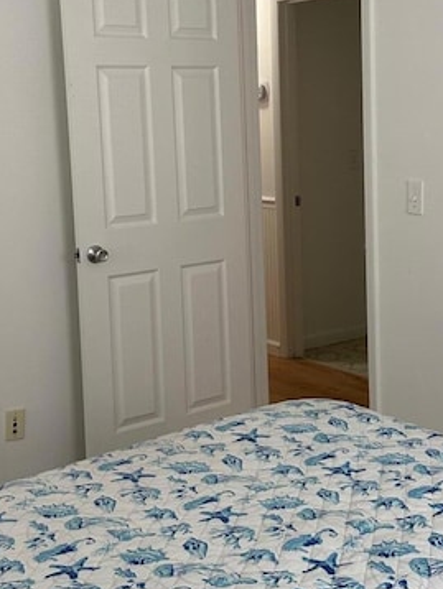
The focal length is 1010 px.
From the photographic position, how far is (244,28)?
164 inches

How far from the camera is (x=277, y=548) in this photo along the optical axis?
1.83 meters

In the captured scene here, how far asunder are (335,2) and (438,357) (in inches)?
125

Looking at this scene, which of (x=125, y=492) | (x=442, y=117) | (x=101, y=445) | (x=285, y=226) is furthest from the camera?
(x=285, y=226)

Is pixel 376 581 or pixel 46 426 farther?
pixel 46 426

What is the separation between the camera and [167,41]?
154 inches

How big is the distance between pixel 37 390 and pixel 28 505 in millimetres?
1769

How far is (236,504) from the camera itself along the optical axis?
2.06m

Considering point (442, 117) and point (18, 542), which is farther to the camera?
point (442, 117)

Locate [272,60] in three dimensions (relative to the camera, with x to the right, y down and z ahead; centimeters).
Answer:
(28, -131, 558)

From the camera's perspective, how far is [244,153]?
4230 millimetres

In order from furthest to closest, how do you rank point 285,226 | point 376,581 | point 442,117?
point 285,226 > point 442,117 > point 376,581

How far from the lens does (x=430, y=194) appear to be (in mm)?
3297

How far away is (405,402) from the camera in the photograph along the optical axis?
352cm

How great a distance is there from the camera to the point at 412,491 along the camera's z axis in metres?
2.05

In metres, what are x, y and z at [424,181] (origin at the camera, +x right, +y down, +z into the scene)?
(0.67, -0.37, 3.31)

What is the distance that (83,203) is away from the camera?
3.75 m

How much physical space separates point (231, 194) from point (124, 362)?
832mm

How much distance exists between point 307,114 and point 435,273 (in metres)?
2.71

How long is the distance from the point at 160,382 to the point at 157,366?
68mm

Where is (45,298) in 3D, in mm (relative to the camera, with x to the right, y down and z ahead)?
(-656, 12, 3845)

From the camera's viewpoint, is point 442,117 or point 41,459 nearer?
point 442,117

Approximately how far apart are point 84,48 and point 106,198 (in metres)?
0.56
